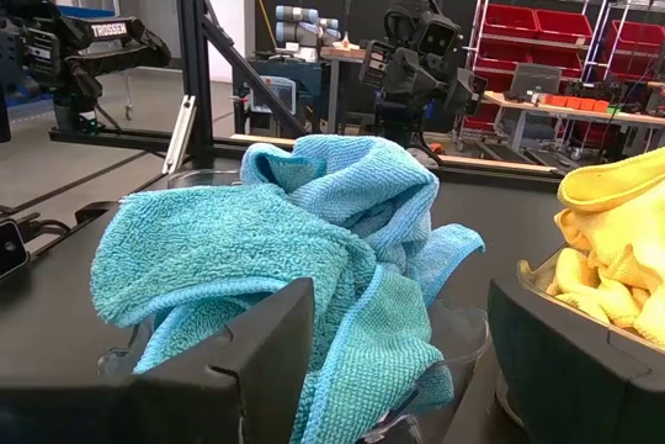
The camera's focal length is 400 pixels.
Considering the yellow cloth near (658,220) and the turquoise towel near (352,178), the one nearest the gripper tips turns out to be the turquoise towel.
